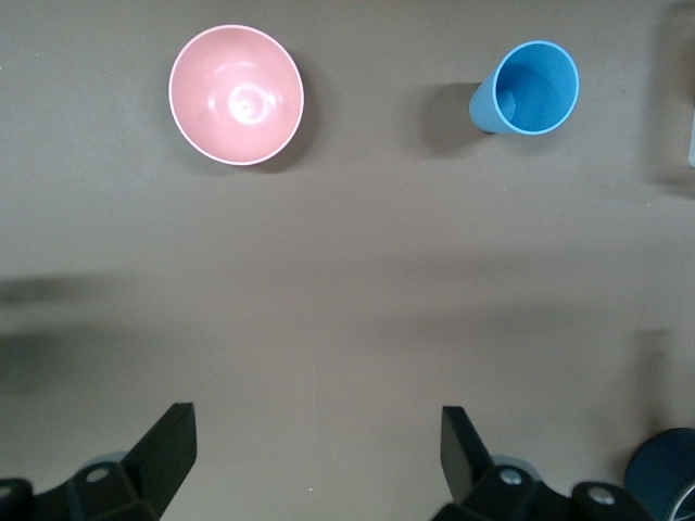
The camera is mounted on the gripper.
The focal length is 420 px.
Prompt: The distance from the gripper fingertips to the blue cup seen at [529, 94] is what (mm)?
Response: 440

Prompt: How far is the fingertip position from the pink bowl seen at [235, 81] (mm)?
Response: 409

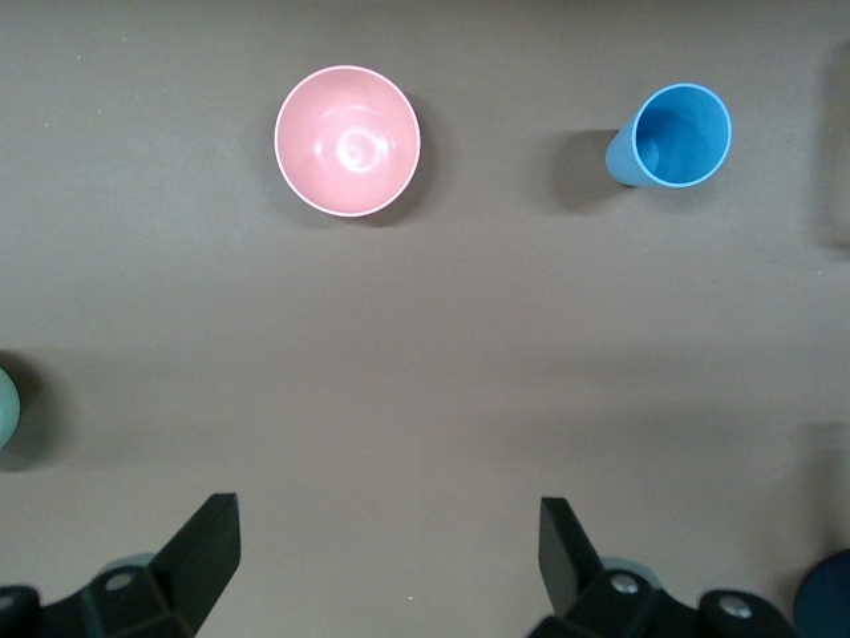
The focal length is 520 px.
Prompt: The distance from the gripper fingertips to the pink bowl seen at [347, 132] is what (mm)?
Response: 435

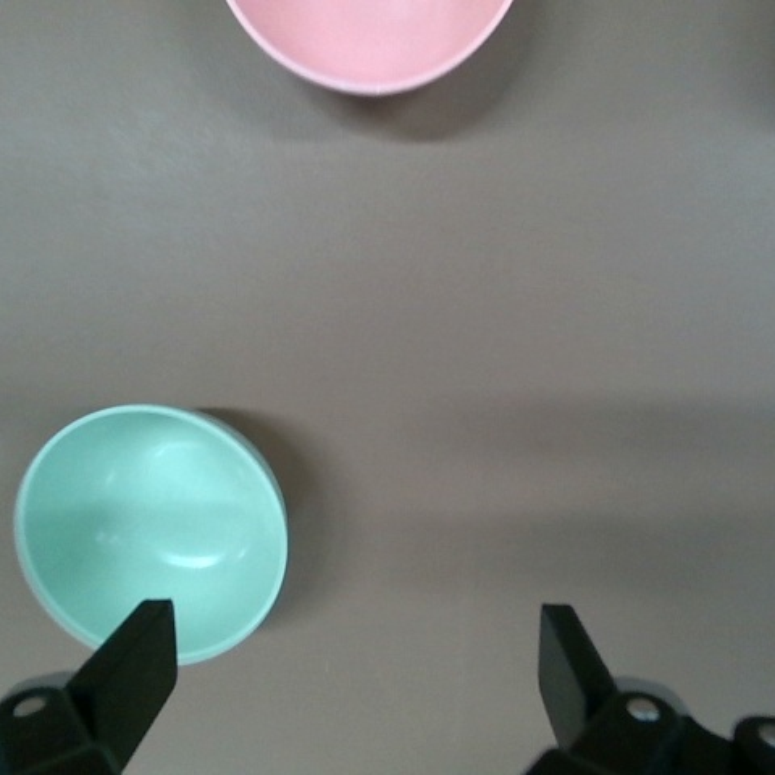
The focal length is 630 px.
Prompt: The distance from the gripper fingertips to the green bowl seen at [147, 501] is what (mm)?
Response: 234

